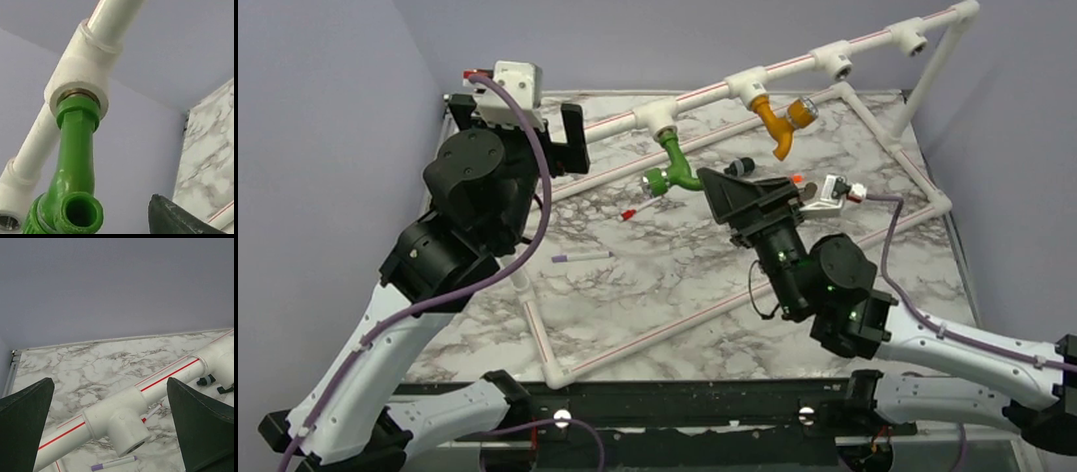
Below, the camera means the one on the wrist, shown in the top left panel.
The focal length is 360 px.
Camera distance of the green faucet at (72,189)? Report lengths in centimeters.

16.9 cm

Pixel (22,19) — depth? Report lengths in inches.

33.3 in

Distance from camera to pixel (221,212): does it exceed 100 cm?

Nope

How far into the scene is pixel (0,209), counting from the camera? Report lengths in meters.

0.298 m

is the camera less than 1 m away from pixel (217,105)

Yep

